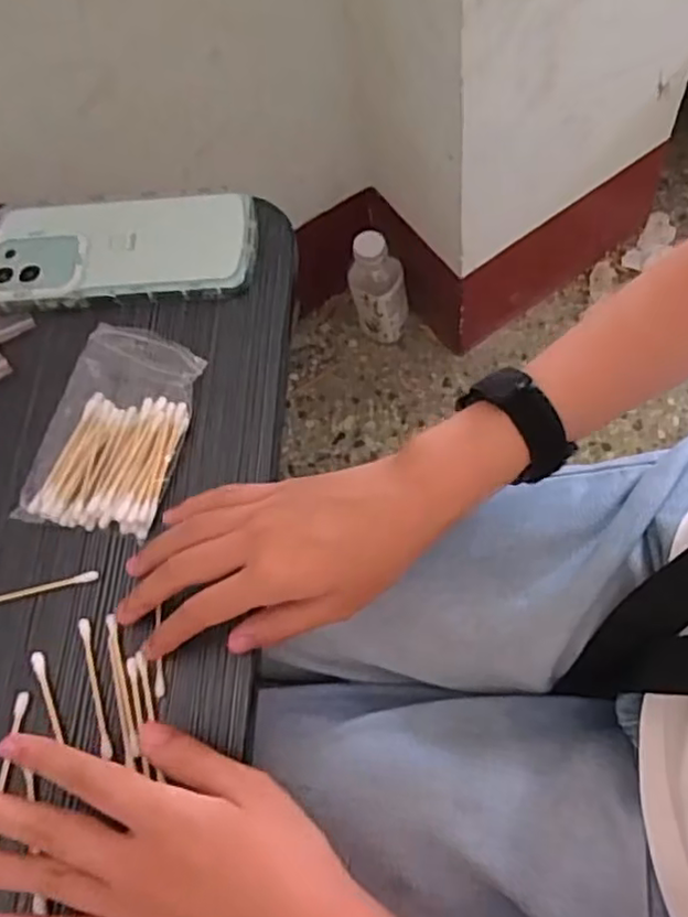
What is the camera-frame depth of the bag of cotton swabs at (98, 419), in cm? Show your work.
Opposite edges: (149, 331), (72, 528)
True size across the view ≈ 11.6 cm
Size in pixels = √((149 − 72)² + (528 − 331)²) = 212 px
Focal length ≈ 710 px
Distance = focal length × true size ÷ size in pixels = 710 × 11.6 ÷ 212 = 38.8 cm
